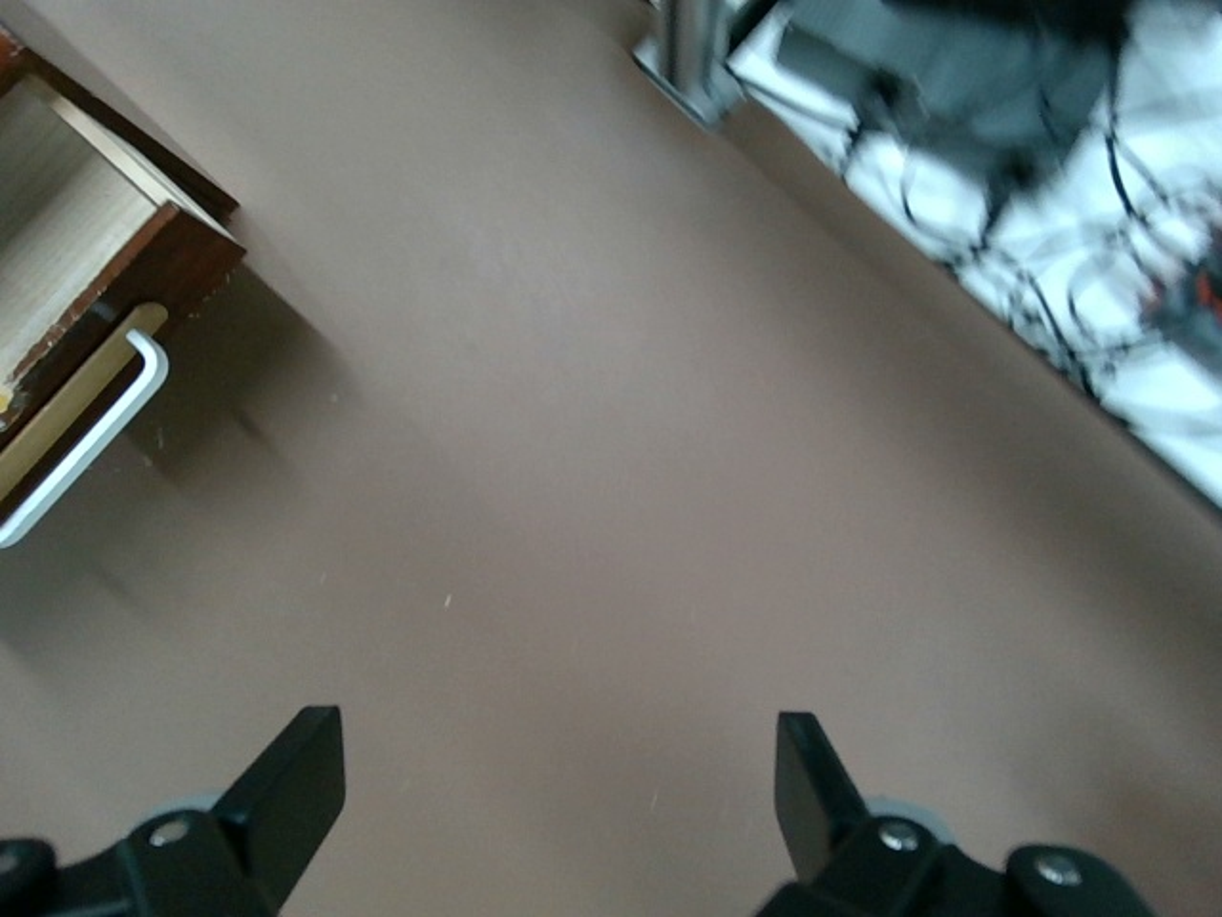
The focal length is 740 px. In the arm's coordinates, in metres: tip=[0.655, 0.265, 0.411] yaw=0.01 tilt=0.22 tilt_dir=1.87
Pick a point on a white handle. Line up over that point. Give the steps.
White handle: at (149, 381)
Spot straight below the gripper: (633, 588)
Offset right in the image: about -0.288 m
Offset up in the image: about 0.141 m
Image right, in the arm's axes = (cos(yaw), sin(yaw)) = (cos(0.01), sin(0.01)) = (1.000, 0.010)
Image up, in the arm's axes = (-sin(yaw), cos(yaw)) = (-0.010, 1.000)
Move = offset right * image right + offset up * image up = -0.288 * (1.000, 0.010) + 0.141 * (-0.010, 1.000) = (-0.289, 0.138) m
Target = tip + move = (0.655, 0.265) + (-0.289, 0.138) = (0.366, 0.403) m
Distance to move = sqrt((-0.289)^2 + 0.138^2) = 0.320 m
Lined up before moving (within 0.02 m)? 0.320 >= 0.02, so no
